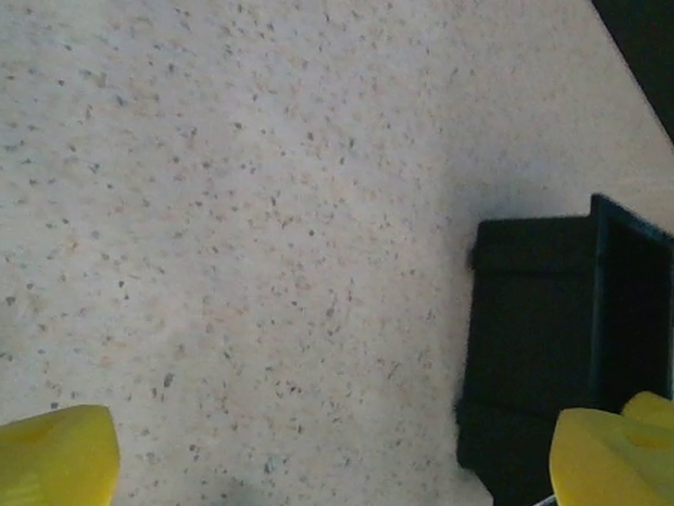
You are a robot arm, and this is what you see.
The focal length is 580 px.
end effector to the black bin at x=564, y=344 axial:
17.0 cm
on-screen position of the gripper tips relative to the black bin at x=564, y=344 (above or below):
below
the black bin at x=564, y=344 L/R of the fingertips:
right
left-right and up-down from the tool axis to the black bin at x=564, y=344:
right: 11.8 cm; down: 11.7 cm
